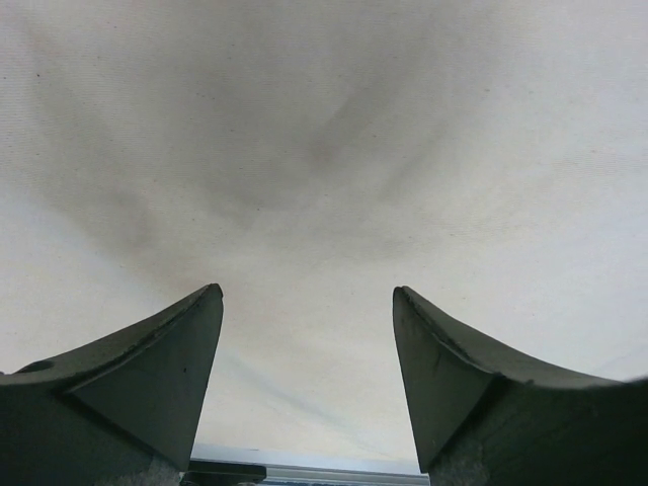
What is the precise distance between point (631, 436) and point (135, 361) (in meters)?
0.081

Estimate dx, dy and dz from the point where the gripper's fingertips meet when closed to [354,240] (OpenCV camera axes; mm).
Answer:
(20, -20, 35)

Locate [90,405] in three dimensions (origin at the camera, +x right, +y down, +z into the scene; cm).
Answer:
(-3.9, 2.6, 6.6)

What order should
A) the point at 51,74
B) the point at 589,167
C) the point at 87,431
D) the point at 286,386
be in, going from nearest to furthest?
the point at 87,431 → the point at 51,74 → the point at 589,167 → the point at 286,386

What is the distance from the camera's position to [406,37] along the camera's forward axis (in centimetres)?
12.3

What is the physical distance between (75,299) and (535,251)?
0.234m

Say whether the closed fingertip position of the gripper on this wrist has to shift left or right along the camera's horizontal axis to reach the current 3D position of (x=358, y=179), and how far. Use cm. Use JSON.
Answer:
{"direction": "right", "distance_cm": 2.0}

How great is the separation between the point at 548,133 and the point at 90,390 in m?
0.168

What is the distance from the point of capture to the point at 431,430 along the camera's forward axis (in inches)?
3.82

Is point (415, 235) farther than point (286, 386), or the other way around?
point (286, 386)

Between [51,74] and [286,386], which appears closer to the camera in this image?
[51,74]

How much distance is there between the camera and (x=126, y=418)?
7.7 centimetres

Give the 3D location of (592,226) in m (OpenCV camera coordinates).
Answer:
(0.133, -0.010, 0.194)

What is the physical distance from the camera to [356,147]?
149 millimetres

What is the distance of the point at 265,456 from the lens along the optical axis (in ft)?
1.304

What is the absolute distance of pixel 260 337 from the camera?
0.235 meters

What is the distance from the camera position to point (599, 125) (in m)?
0.153

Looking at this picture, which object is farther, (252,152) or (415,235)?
(415,235)

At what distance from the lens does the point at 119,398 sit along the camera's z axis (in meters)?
0.075

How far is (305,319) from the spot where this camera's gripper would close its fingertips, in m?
0.080

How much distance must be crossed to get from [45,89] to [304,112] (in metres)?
0.082

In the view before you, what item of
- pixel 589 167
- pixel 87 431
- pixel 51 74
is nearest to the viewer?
pixel 87 431

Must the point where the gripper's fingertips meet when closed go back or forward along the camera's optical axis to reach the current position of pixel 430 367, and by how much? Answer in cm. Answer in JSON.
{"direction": "back", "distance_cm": 5.1}

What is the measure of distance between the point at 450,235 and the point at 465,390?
0.123 meters

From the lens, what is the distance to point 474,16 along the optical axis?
0.395 feet

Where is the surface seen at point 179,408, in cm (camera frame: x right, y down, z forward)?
(-3.8, 4.3, 10.6)

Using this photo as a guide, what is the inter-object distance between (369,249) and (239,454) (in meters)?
0.299
